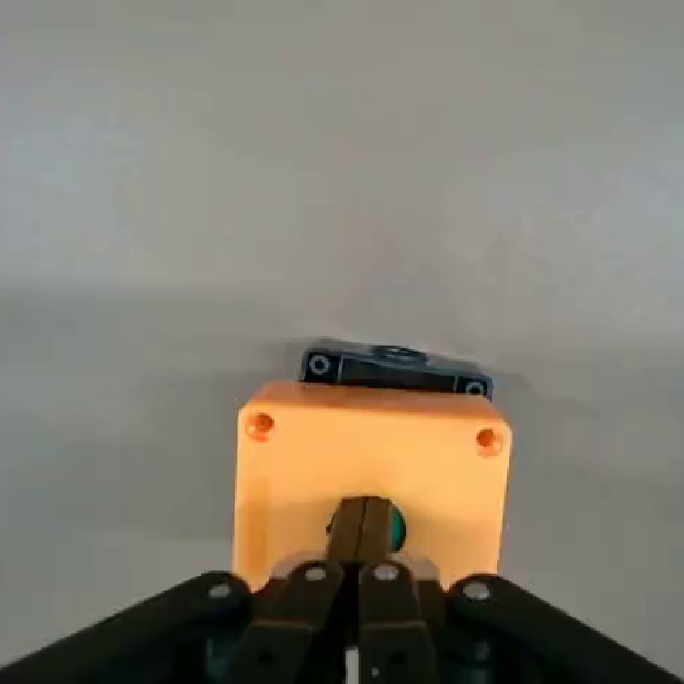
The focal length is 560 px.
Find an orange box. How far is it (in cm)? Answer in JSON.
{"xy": [317, 445], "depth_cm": 16.2}
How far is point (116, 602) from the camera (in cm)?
24.4
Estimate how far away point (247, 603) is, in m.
0.106
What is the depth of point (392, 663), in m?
0.077
